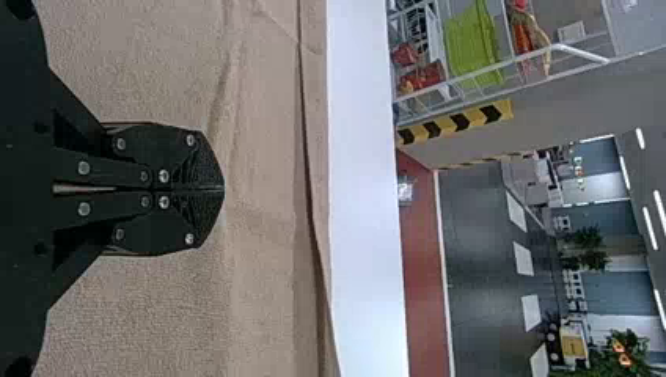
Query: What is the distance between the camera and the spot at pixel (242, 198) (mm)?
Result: 286 mm
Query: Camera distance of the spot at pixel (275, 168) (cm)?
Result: 32.6 cm
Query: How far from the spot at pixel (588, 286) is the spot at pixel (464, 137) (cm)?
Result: 1334.5 cm
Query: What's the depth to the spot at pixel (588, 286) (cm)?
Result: 1220.2 cm
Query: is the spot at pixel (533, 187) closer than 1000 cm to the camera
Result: yes
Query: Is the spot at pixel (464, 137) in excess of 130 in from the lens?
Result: no
